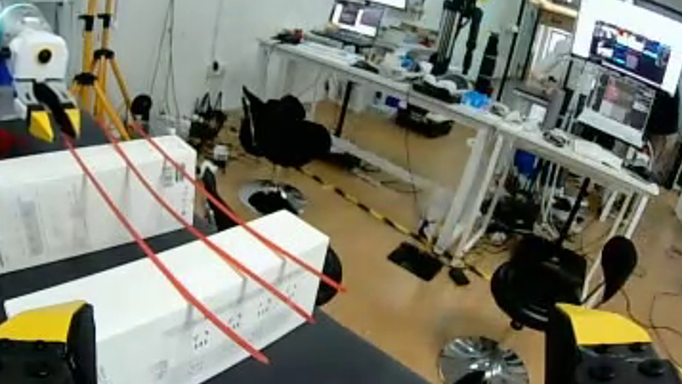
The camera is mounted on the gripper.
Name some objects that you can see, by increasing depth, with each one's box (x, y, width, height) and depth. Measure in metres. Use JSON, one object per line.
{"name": "black swivel chair", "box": [201, 166, 143, 142], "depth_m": 1.057}
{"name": "white desk", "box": [260, 40, 399, 216], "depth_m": 1.666}
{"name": "black swivel chair", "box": [239, 88, 93, 126], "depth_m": 1.936}
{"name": "computer monitor", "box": [330, 0, 54, 38], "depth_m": 2.558}

